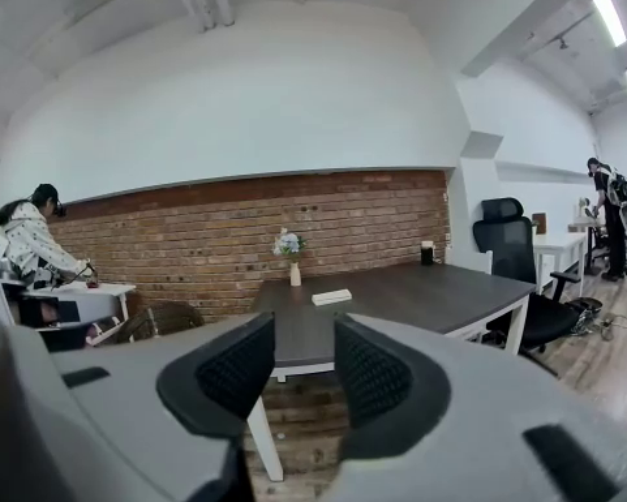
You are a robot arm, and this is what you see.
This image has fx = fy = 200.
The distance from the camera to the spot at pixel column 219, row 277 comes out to 1.24 metres.
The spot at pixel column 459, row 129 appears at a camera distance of 1.04 metres.
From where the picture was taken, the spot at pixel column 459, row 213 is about 1.26 metres away.
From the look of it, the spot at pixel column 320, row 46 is 0.97 metres from the camera.
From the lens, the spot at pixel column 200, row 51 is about 0.87 metres away.
